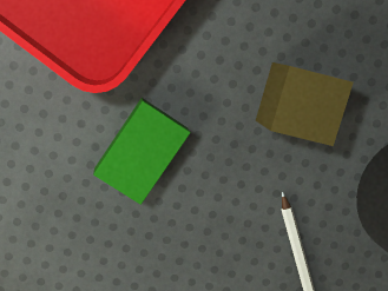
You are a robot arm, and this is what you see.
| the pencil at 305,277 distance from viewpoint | 42 cm |
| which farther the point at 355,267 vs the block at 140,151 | the point at 355,267 |
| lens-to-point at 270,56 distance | 40 cm |
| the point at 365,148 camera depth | 42 cm |
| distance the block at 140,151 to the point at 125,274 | 10 cm |
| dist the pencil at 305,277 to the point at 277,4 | 19 cm |
